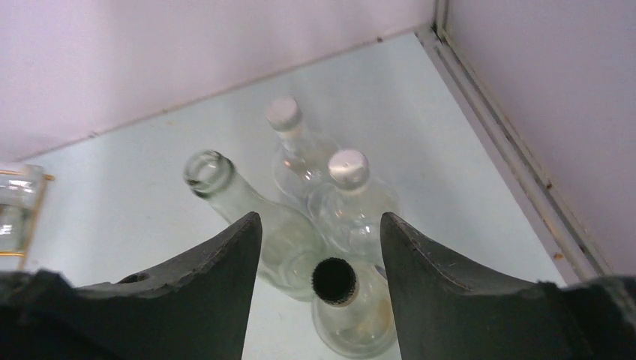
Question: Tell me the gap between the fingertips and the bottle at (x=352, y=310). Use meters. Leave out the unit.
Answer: 0.104

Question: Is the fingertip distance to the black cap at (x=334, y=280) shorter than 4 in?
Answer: yes

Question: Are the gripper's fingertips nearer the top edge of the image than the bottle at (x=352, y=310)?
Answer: yes

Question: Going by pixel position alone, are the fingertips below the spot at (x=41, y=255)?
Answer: no

